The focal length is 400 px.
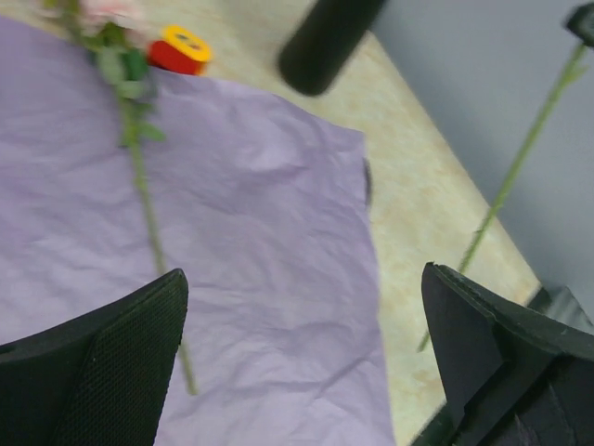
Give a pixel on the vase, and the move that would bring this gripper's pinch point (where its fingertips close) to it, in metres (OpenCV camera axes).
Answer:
[326,42], offset (0.036, -0.268, 0.401)

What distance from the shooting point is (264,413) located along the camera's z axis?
38.6 centimetres

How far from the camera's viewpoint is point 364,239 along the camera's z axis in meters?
0.534

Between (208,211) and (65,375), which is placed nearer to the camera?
(65,375)

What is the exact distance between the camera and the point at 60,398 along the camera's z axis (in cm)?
7.2

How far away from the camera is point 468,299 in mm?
107

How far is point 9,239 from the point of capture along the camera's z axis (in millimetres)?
335

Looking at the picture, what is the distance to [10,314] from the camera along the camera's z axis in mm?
315

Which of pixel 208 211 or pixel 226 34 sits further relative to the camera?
pixel 226 34

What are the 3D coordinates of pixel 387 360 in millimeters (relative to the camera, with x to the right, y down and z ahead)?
(111, 167, 485)

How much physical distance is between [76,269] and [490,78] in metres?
0.758

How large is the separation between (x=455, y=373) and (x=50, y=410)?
100 mm

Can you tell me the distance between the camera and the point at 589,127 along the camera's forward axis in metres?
0.661

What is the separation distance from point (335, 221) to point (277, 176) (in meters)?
0.096

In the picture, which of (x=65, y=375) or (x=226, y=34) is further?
(x=226, y=34)

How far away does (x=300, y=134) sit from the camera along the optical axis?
53.4 cm

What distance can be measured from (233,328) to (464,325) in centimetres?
32.9

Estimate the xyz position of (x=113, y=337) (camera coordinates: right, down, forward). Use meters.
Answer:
(-0.041, 0.026, 0.090)
